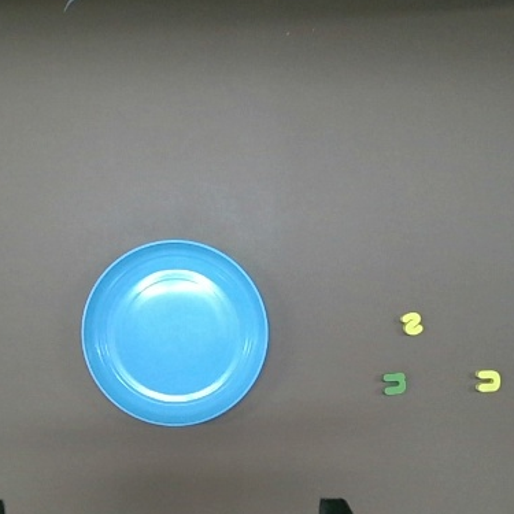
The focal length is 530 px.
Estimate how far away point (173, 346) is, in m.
0.581
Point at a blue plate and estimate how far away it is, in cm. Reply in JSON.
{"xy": [173, 329], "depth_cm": 58.1}
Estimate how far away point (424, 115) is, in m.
0.581
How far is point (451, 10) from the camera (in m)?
0.579
